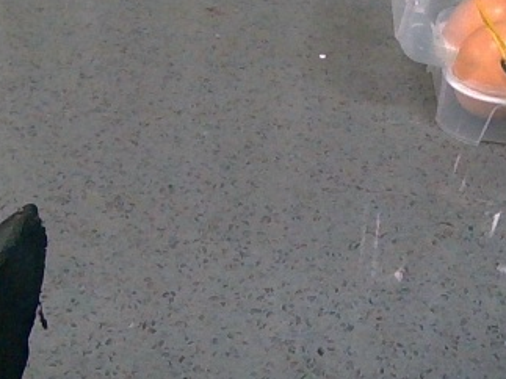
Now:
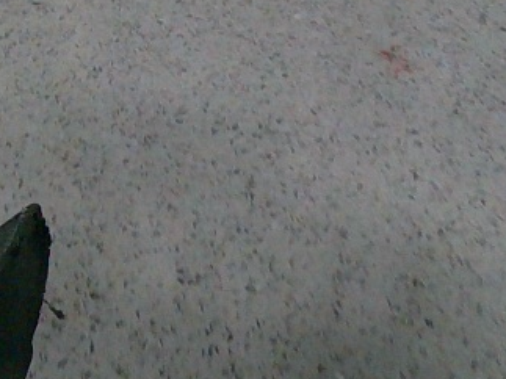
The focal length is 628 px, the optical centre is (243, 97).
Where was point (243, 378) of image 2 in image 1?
[110, 102]
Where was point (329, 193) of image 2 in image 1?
[166, 50]
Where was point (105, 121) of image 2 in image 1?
[45, 25]
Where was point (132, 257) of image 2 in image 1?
[56, 67]
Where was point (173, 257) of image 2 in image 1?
[78, 68]
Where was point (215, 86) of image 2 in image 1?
[110, 16]
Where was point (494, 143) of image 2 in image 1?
[257, 38]
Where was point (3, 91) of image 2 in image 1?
out of view
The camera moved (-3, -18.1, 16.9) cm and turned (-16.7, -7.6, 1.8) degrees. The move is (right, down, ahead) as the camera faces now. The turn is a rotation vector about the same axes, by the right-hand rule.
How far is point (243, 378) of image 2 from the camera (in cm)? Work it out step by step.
Same point in image 1: (110, 102)
Lens distortion: small
Corrected for the turn = (110, 102) rotated by (16.7, 7.6, -1.8) degrees = (189, -81)
Parallax in y = -81 - 378 = -459 px
Pixels from centre = -81 - 97 = -178 px
Depth = (focal length · move down - pixels from centre · move ahead) / parallax = (628 · (-18.1) - (-178) · 16.9) / (-459) = (-11366.8 - (-3008.2)) / (-459) = -8358.6 / (-459) = 18.2 cm
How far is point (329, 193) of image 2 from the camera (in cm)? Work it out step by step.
Same point in image 1: (166, 50)
Lens distortion: small
Corrected for the turn = (166, 50) rotated by (16.7, 7.6, -1.8) degrees = (243, -142)
Parallax in y = -142 - 193 = -335 px
Pixels from centre = -142 - 97 = -239 px
Depth = (focal length · move down - pixels from centre · move ahead) / parallax = (628 · (-18.1) - (-239) · 16.9) / (-335) = (-11366.8 - (-4039.1)) / (-335) = -7327.7 / (-335) = 21.9 cm
